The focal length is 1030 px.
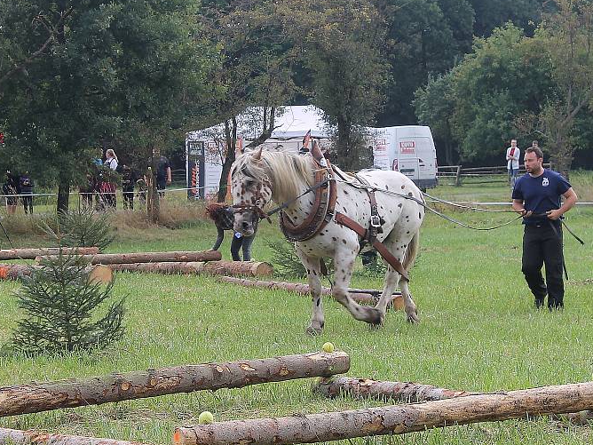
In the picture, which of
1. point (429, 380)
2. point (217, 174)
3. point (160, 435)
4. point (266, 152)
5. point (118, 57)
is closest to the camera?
point (160, 435)

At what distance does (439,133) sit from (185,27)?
131 feet

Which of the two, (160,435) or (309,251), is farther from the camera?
(309,251)

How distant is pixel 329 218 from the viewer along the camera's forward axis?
11.7 meters

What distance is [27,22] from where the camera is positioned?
87.2 feet

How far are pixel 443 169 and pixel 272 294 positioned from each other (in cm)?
4689

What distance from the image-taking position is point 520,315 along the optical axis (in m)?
13.2

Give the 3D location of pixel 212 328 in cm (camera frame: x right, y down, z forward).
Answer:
(-102, 128, 1247)

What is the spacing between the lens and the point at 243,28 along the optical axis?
1452 inches

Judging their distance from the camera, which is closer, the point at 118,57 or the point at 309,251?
the point at 309,251

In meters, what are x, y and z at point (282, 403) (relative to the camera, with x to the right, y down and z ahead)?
(-0.11, 1.44, 8.15)

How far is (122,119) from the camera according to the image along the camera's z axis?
90.8 ft

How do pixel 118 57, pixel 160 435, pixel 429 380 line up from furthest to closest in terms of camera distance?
pixel 118 57, pixel 429 380, pixel 160 435

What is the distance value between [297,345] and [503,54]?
170 ft

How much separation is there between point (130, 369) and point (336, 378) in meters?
2.26

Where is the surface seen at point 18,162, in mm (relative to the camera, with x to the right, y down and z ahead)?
(-7178, -1534, 26380)

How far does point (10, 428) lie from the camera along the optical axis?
711cm

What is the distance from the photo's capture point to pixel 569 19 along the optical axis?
4363cm

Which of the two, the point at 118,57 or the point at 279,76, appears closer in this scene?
the point at 118,57

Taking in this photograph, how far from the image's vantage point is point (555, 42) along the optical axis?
45.1 metres

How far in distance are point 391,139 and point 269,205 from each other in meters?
34.7

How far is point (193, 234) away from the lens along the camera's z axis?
98.8 ft

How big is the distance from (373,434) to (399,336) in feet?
17.3
